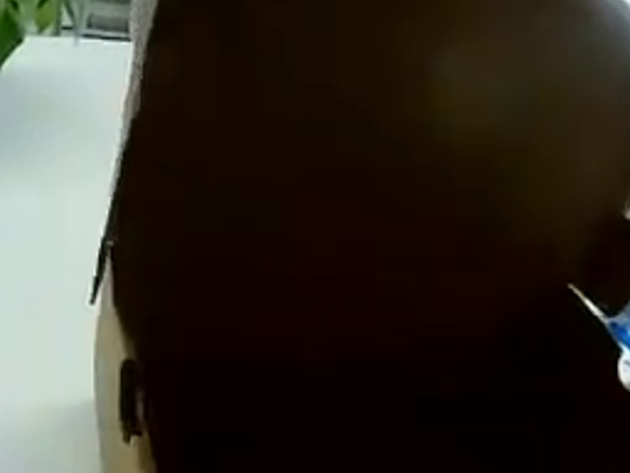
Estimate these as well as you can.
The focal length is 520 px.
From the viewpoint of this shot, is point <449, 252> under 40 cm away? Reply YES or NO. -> YES
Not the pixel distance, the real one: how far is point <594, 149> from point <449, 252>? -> About 10.8 cm
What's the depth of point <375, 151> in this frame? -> About 21.1 cm
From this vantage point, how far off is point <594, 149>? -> About 25.8 cm
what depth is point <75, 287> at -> About 29.7 cm
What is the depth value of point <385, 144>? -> About 21.1 cm
